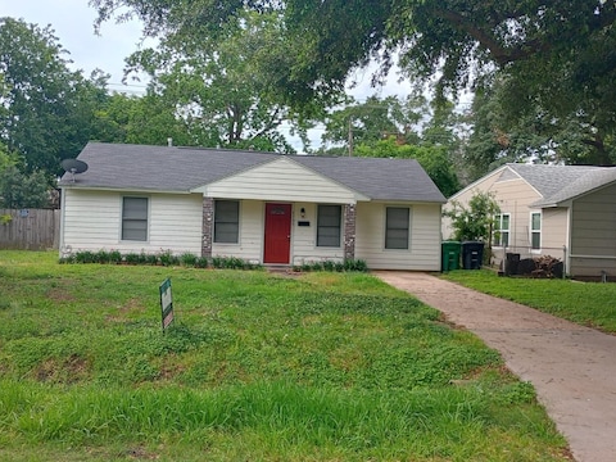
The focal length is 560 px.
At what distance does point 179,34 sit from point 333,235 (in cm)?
982

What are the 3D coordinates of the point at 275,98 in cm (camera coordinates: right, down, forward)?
(-66, -267, 1133)

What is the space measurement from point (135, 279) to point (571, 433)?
32.6 ft

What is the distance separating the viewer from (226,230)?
17.5m

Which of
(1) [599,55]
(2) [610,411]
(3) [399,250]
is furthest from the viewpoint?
(3) [399,250]

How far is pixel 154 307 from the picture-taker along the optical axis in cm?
877

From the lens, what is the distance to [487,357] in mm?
6447

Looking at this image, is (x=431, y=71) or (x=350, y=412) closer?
(x=350, y=412)

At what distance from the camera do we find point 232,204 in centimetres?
1758

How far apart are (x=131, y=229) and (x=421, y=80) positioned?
1010 cm

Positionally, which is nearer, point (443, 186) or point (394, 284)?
point (394, 284)

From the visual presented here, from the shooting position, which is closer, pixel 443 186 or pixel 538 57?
pixel 538 57

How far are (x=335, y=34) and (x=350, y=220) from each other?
833cm

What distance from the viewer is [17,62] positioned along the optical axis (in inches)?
1286

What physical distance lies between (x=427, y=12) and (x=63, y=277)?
9.25m

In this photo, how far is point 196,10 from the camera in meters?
8.67

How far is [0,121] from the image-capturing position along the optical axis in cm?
3173

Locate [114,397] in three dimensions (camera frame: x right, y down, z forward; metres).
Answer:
(-1.62, 1.39, 4.72)

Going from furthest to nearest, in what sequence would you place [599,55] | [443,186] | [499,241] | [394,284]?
1. [443,186]
2. [499,241]
3. [394,284]
4. [599,55]

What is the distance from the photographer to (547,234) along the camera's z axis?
60.8ft

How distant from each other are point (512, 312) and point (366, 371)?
5303 millimetres

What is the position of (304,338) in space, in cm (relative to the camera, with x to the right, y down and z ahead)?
(-4, 131, 691)

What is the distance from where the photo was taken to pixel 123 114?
3289 centimetres
